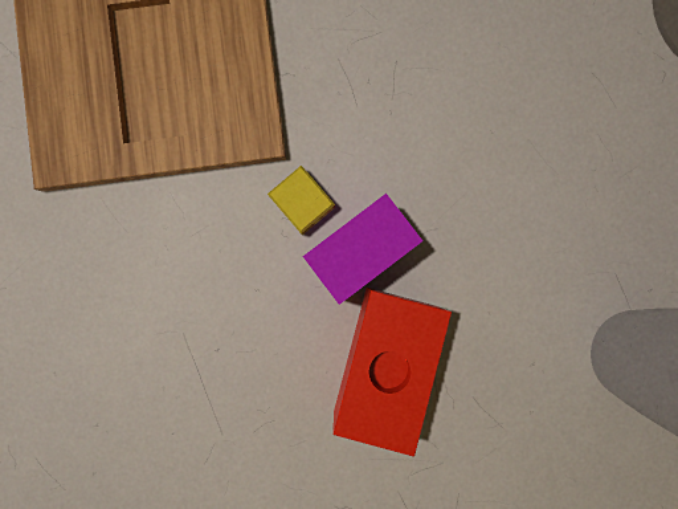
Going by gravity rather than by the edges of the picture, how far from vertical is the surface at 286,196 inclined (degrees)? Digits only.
90

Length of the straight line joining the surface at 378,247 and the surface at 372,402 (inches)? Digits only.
3.2

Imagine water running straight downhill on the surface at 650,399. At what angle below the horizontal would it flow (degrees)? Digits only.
86

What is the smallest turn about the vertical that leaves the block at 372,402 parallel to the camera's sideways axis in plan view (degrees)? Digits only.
75

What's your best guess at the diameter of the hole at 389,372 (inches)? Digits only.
0.9

